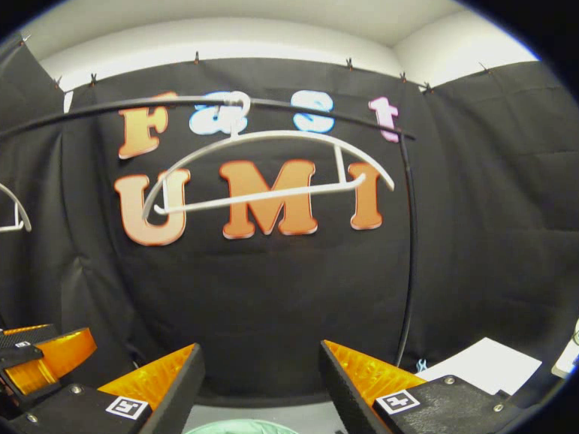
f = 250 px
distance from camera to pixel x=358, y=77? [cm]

110.6 cm

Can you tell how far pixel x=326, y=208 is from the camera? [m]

1.042 m

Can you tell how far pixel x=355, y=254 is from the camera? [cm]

104.2 cm

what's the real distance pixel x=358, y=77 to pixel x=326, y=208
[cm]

88.4 cm

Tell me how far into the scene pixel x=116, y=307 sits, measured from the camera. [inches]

32.0 in

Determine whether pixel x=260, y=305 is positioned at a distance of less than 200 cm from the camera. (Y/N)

Y

